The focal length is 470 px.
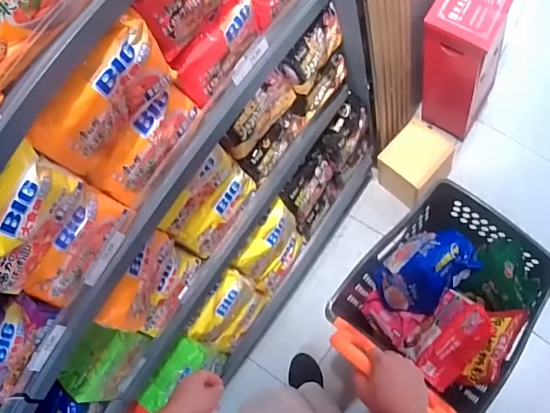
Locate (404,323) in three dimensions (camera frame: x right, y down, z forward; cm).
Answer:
(29.8, 25.3, 101.6)

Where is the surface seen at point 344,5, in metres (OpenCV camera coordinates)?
(0.161, -0.445, 0.965)

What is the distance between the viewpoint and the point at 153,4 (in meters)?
0.592

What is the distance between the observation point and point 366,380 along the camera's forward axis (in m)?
0.630

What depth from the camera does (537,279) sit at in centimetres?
101.5

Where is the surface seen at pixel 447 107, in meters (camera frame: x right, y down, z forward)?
(0.569, -0.341, 1.460)

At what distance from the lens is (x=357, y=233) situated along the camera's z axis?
1538 millimetres

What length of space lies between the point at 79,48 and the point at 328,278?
1140 millimetres

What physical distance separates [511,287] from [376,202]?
643 millimetres

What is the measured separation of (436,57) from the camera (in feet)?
4.286

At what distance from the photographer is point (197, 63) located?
29.24 inches

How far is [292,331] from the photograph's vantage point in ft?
4.824

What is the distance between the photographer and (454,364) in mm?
898

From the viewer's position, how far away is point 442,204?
112.4 cm
